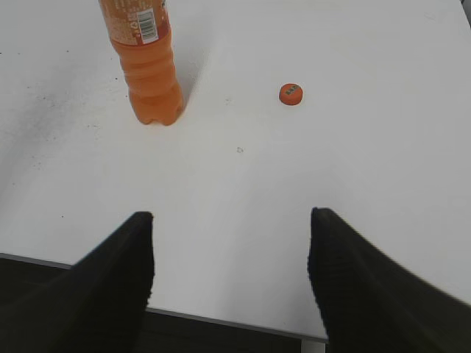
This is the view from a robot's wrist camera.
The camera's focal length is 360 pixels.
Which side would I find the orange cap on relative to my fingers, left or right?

right

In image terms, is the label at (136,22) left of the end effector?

yes

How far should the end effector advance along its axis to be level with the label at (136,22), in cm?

27 cm

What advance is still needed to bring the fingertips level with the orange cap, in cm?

36 cm

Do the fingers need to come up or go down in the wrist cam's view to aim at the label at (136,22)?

up

